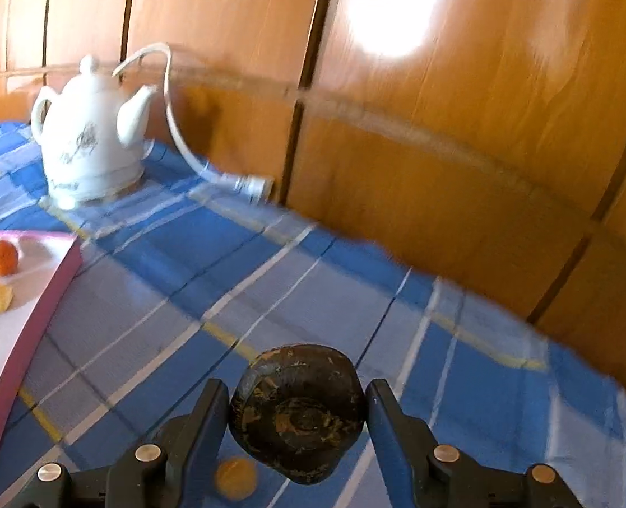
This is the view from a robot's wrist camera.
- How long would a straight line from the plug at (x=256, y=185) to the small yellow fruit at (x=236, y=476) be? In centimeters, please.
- ~37.0 centimetres
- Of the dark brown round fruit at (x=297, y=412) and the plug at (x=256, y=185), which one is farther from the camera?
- the plug
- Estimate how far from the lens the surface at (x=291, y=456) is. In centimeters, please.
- ~10.3 centimetres
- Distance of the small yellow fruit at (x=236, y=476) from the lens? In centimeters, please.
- ~16.7 centimetres
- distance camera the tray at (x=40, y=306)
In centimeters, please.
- ~21.2 centimetres
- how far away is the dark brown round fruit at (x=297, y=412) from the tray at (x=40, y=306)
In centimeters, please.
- ~24.1 centimetres
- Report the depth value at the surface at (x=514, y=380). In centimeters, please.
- ~29.8 centimetres
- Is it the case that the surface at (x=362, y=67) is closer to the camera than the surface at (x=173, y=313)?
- no
